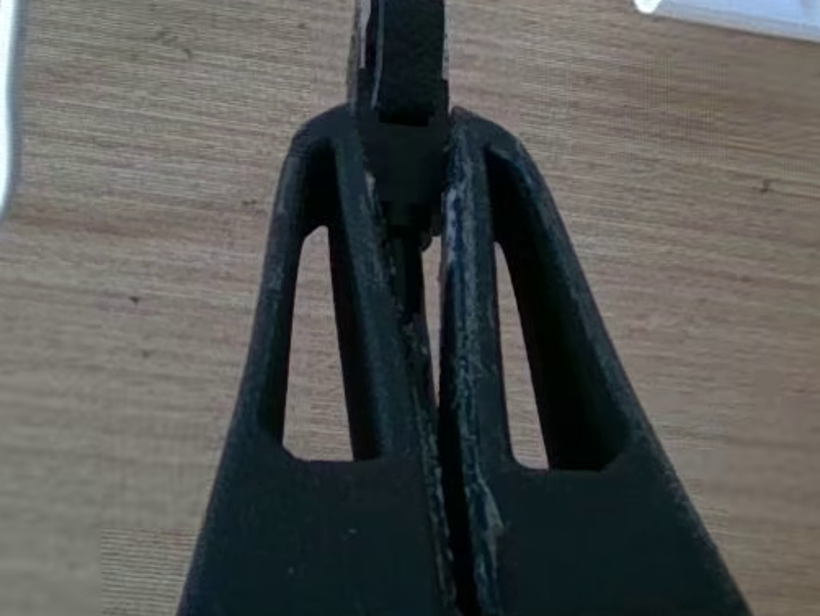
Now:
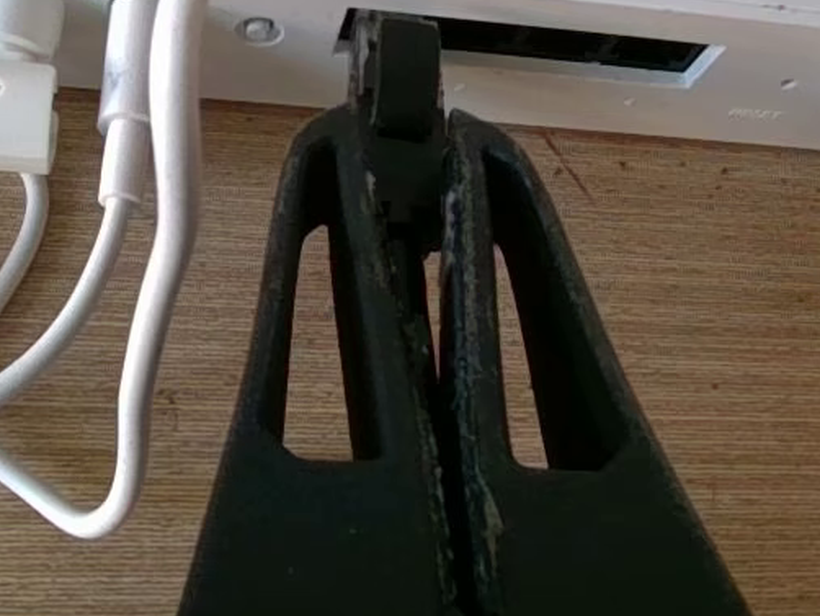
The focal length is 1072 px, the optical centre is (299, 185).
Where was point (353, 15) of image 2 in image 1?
out of view
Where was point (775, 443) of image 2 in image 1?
hidden
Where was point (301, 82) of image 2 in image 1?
out of view
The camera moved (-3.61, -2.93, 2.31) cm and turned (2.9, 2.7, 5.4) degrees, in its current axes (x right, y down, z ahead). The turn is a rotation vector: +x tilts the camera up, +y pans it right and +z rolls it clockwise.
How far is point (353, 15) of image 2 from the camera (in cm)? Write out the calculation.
Match in image 1: out of view, so can't triangulate
Estimated depth ~ 14.0 cm
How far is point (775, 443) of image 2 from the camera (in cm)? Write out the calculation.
Match in image 1: hidden, so can't triangulate
Estimated depth ~ 14.7 cm
